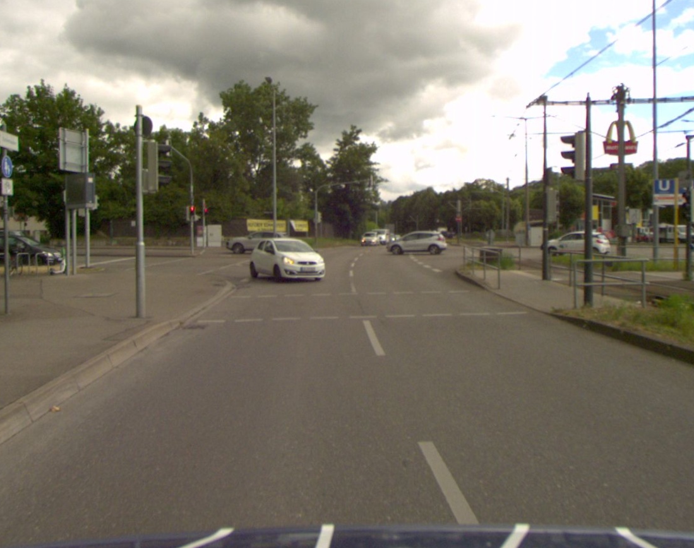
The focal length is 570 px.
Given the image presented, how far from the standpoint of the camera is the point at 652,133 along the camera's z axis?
25.2 meters

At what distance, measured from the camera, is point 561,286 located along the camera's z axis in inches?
634

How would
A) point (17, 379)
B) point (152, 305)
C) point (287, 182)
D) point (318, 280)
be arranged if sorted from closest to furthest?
1. point (17, 379)
2. point (152, 305)
3. point (318, 280)
4. point (287, 182)

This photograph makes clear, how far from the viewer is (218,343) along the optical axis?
363 inches

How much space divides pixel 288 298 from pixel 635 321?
8.19 metres

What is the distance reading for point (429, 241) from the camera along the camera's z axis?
39.2 metres

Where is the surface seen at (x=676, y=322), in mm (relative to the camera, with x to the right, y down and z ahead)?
(4667, 674, 8386)

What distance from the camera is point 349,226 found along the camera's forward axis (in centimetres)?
7044

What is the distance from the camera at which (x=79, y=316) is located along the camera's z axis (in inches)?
453

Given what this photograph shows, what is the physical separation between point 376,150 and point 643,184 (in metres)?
30.8

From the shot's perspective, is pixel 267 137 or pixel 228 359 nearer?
pixel 228 359

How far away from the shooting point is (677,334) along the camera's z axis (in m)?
8.16

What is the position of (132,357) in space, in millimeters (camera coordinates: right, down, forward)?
(-2898, 1097, 7708)

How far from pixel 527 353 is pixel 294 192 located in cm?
5019

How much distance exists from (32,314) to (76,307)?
1.26 metres

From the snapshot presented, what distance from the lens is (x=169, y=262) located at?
31951 mm

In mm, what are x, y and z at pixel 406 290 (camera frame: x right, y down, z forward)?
(1713, 456, 16809)

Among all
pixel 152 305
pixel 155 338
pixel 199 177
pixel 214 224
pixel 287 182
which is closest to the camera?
pixel 155 338

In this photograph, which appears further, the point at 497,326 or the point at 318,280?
the point at 318,280

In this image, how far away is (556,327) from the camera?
10135mm

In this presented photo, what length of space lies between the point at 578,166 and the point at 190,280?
13594mm

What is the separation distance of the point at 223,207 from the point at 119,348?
4291cm
